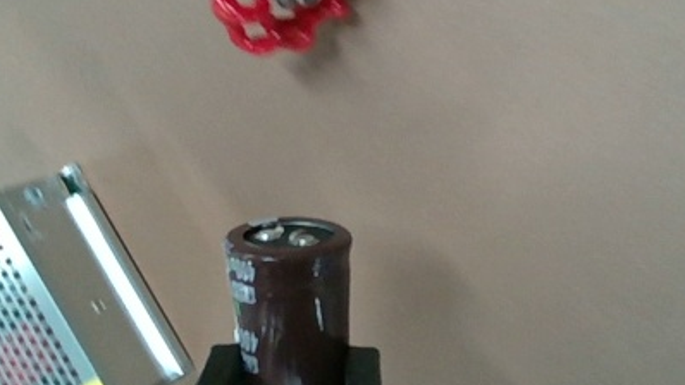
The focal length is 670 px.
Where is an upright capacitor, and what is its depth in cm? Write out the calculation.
Location: (288, 356)
Edges: (240, 359), (347, 361)
Span in pixels = sqrt((347 - 240)^2 + (361 - 359)^2) = 107 px
True span ≈ 2.5 cm
Depth = focal length * true span / span in pixels = 670 * 2.5 / 107 = 15.7 cm
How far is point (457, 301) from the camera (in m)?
0.224
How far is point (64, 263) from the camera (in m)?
0.254
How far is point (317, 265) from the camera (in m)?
0.148
